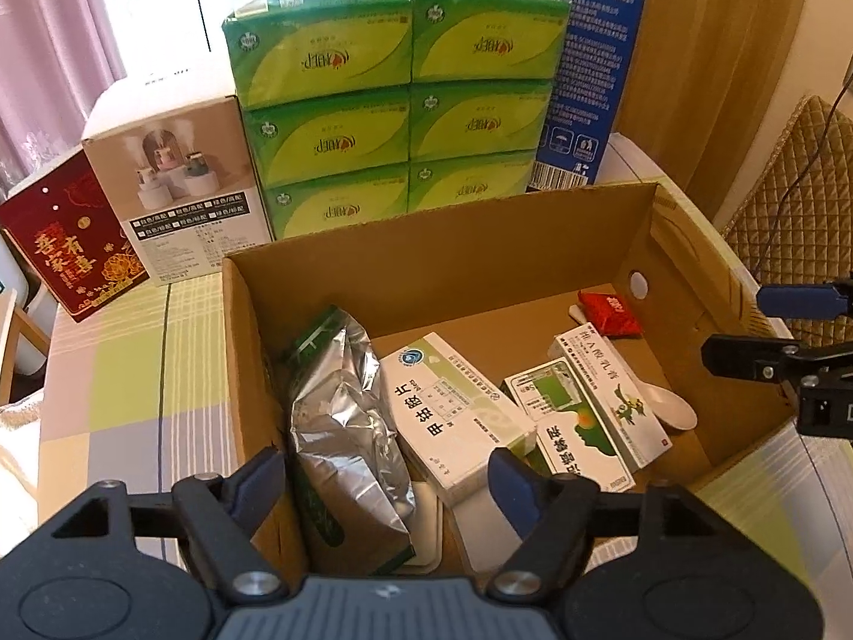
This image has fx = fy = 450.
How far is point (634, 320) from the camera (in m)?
0.344
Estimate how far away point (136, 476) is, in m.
0.286
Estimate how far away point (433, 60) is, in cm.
24.3
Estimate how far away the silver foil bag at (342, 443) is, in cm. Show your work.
Actual span ≈ 6.0 cm
Endpoints: (293, 454), (395, 432)
Apparent span = √((395 - 293)² + (454 - 432)²) = 104 px
Distance = focal length × actual span / apparent span = 450 × 6.0 / 104 = 26.0 cm
